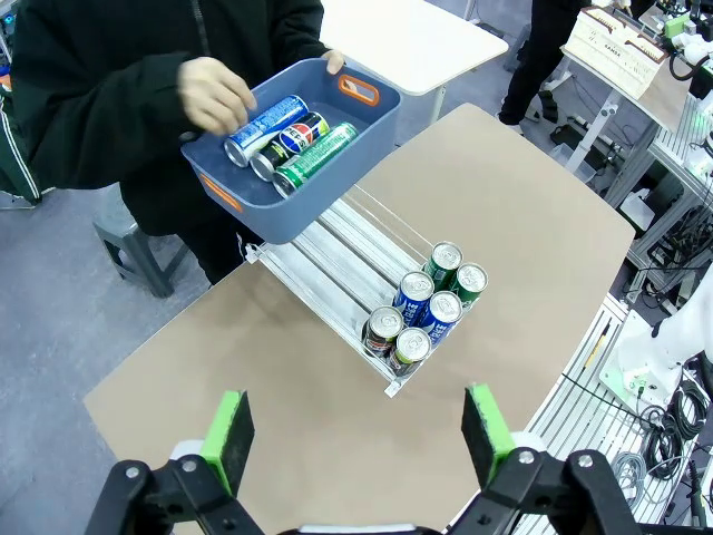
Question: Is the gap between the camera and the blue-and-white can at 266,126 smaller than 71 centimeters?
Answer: yes

